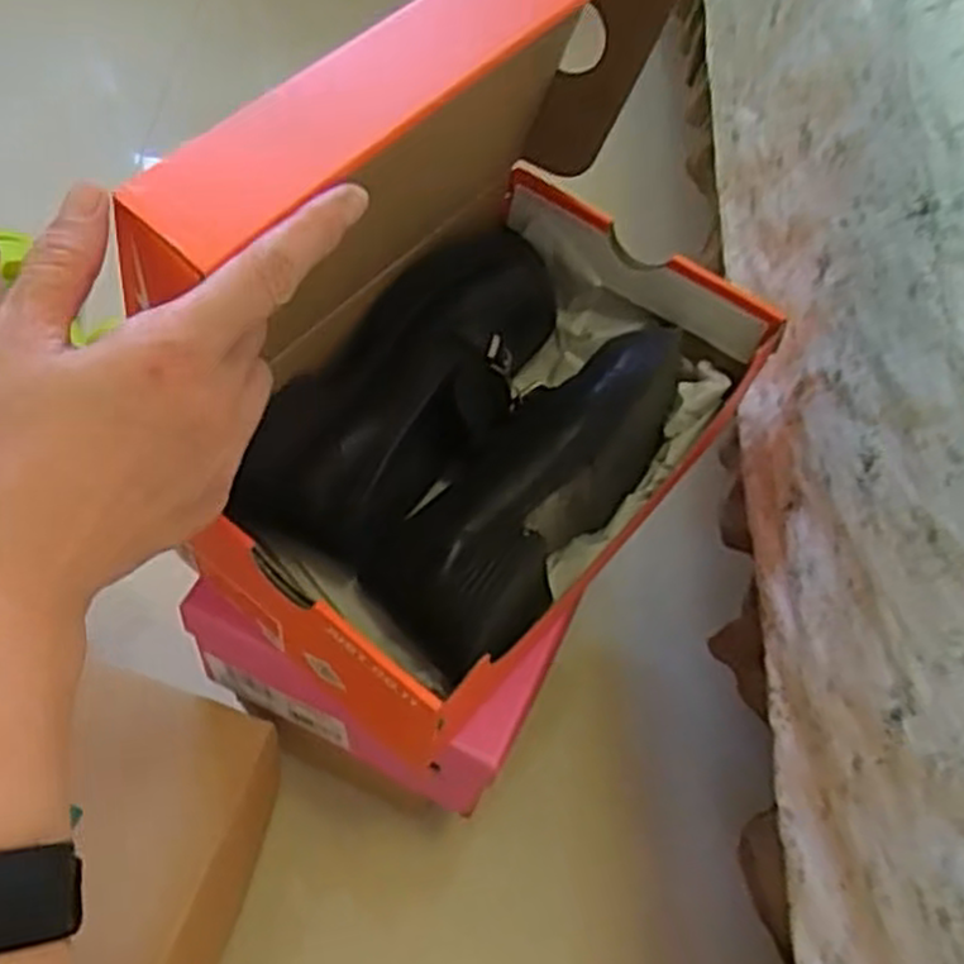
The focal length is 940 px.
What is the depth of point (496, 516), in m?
0.468
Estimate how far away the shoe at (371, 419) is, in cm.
52.4
